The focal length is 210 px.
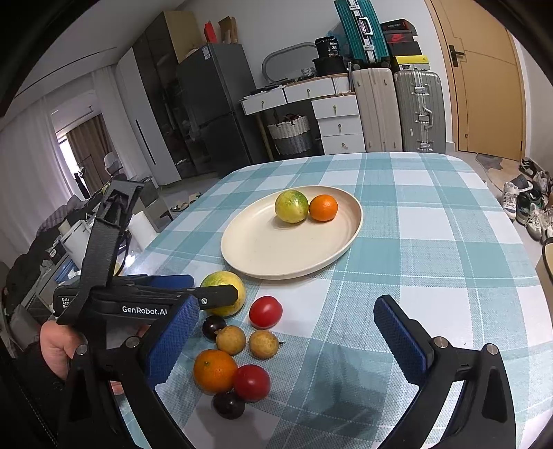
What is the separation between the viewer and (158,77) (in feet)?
5.23

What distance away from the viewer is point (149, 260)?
0.37 m

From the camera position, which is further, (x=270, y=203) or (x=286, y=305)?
(x=270, y=203)

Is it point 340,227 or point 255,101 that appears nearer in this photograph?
point 340,227

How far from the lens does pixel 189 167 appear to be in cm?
239.9

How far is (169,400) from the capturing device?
0.14m

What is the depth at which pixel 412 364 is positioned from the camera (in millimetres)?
64

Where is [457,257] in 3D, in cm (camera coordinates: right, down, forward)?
(19.4, 2.0, 18.2)

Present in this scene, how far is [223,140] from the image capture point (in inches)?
72.68

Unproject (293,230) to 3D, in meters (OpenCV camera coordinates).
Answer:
(0.011, -0.012, 0.300)

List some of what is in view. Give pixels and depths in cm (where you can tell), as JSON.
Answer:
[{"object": "orange", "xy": [323, 207], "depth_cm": 28.1}, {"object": "cream plate", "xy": [263, 256], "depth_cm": 27.6}, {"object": "yellow-green fruit", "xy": [291, 206], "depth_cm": 28.5}, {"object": "large green fruit", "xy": [221, 280]}, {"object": "door", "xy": [487, 79]}]

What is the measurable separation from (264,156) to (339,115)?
3.028ft

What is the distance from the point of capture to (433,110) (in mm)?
964

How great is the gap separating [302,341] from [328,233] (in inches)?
5.73

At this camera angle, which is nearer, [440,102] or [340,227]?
[340,227]

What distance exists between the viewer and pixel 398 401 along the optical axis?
0.343 feet

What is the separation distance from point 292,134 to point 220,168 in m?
0.93

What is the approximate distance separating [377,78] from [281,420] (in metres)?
1.64
